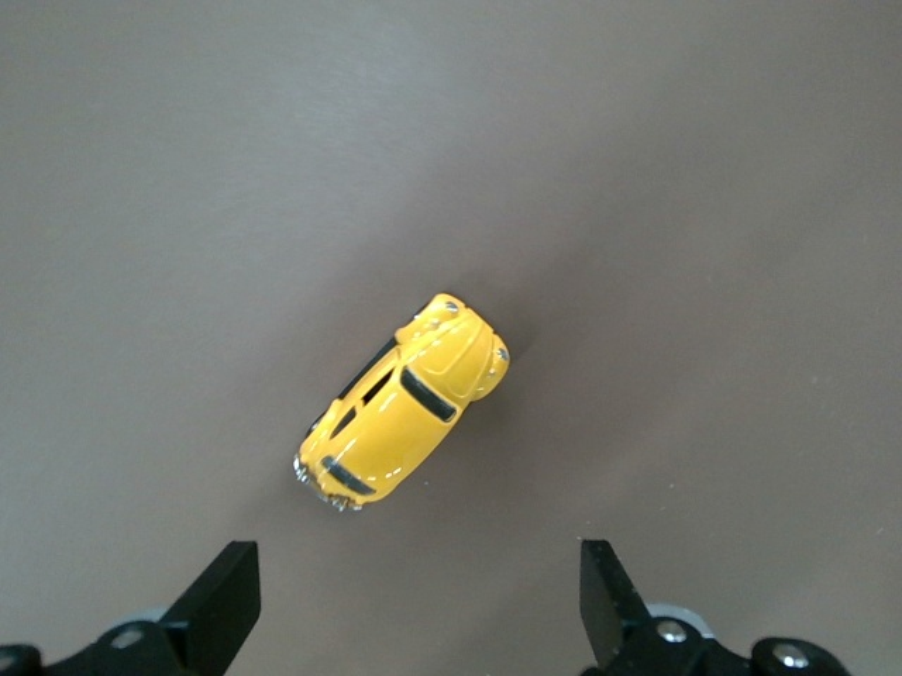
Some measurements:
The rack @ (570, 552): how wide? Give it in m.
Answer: I can't answer that: there isn't a rack in the photo.
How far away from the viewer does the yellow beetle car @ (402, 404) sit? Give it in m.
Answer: 0.223 m
